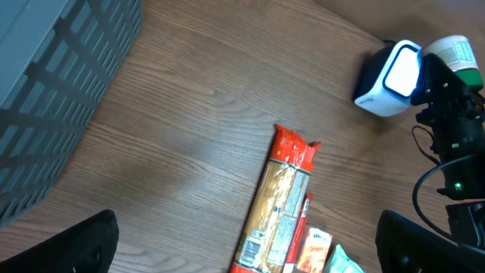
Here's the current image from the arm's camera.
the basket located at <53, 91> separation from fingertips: 0.21 m
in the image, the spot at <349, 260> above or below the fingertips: below
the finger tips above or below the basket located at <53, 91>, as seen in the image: below
